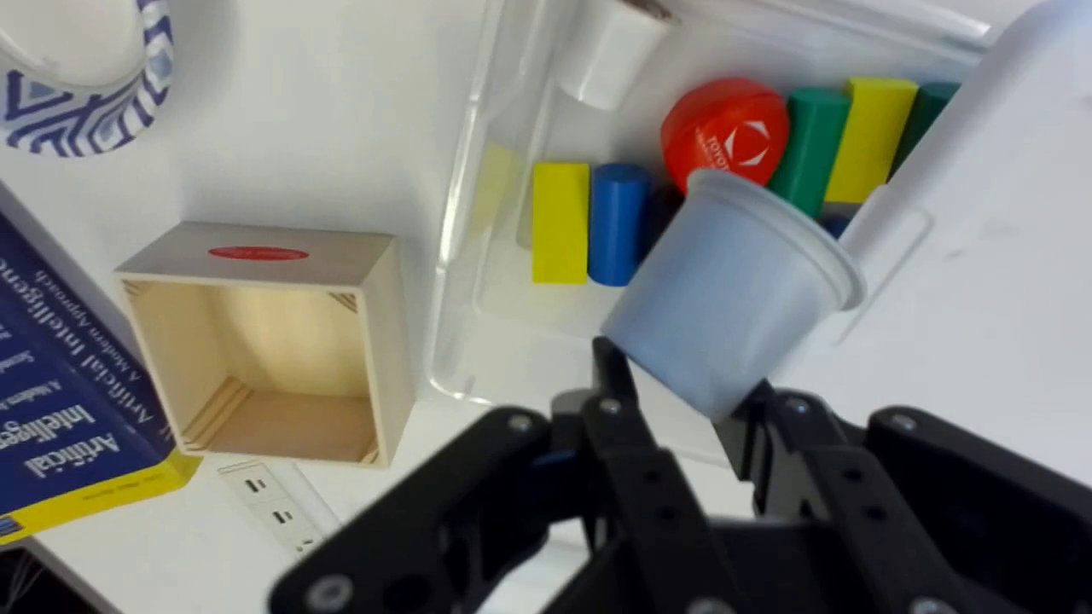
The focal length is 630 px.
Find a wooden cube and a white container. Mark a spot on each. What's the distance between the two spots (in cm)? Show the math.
Wooden cube: pixel (267, 305), depth ≈ 40.3 cm
White container: pixel (745, 278), depth ≈ 13.6 cm
Gap in the image plane ≈ 22.5 cm
Depth gap = 40.3 - 13.6 = 26.7 cm
Straight-line distance = √(gap in the image plane² + depth gap²) = √(22.5² + 26.7²) = 34.9 cm
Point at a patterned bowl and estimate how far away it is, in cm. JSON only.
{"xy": [66, 122], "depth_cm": 31.8}
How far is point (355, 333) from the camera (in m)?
0.410
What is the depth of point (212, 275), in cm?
32.7
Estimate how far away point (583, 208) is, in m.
0.328
